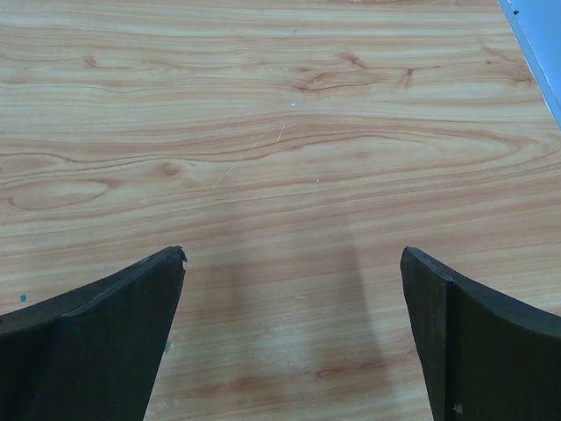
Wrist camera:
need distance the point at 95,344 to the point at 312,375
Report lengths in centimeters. around 11 cm
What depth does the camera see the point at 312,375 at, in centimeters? around 18 cm
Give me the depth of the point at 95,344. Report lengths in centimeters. around 9 cm
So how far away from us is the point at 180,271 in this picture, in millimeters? around 149 mm
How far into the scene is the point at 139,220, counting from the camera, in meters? around 0.19 m
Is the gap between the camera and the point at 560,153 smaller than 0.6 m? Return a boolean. true
